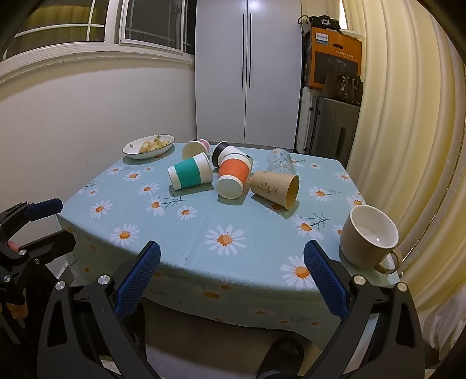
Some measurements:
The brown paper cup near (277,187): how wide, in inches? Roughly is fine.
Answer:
About 2 in.
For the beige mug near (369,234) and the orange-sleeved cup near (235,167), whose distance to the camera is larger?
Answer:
The orange-sleeved cup is more distant.
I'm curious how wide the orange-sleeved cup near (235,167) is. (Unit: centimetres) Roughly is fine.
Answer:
Something like 6 cm.
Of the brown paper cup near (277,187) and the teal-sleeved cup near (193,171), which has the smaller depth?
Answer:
The brown paper cup is nearer the lens.
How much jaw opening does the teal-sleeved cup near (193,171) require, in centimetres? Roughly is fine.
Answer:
The teal-sleeved cup near (193,171): about 6 cm.
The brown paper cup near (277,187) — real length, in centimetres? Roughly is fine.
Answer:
10 cm end to end.
